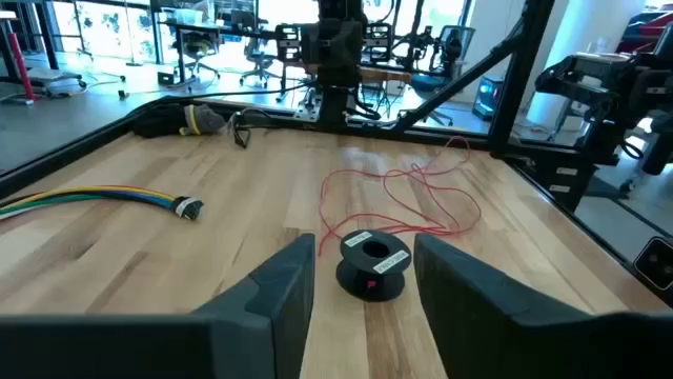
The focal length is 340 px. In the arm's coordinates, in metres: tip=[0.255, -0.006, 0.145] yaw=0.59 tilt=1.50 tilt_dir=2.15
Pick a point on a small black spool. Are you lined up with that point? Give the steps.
Small black spool: at (374, 252)
Where the gripper would land, going straight down: below the picture
Error right in the picture ≈ 0.038 m
Error up in the picture ≈ 0.188 m
Picture right, in the arm's axes = (cos(yaw), sin(yaw)) = (cos(0.59), sin(0.59)) = (0.831, 0.556)
Picture up, in the arm's axes = (-sin(yaw), cos(yaw)) = (-0.556, 0.831)
Move = error right × picture right + error up × picture up = 0.038 × (0.831, 0.556) + 0.188 × (-0.556, 0.831) = (-0.073, 0.177) m
Target = tip + move = (0.255, -0.006) + (-0.073, 0.177) = (0.182, 0.171) m
Length of the move = √((-0.073)² + 0.177²) = 0.191 m
Lined up (within 0.02 m)? 0.191 ≥ 0.02, so no
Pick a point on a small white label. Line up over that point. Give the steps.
Small white label: at (398, 257)
Where the gripper would land, going straight down: below the picture
Error right in the picture ≈ 0.057 m
Error up in the picture ≈ 0.173 m
Picture right, in the arm's axes = (cos(yaw), sin(yaw)) = (cos(0.59), sin(0.59)) = (0.831, 0.556)
Picture up, in the arm's axes = (-sin(yaw), cos(yaw)) = (-0.556, 0.831)
Move = error right × picture right + error up × picture up = 0.057 × (0.831, 0.556) + 0.173 × (-0.556, 0.831) = (-0.049, 0.175) m
Target = tip + move = (0.255, -0.006) + (-0.049, 0.175) = (0.206, 0.169) m
Length of the move = √((-0.049)² + 0.175²) = 0.182 m
Lined up to begin with (within 0.02 m)? 0.182 ≥ 0.02, so no
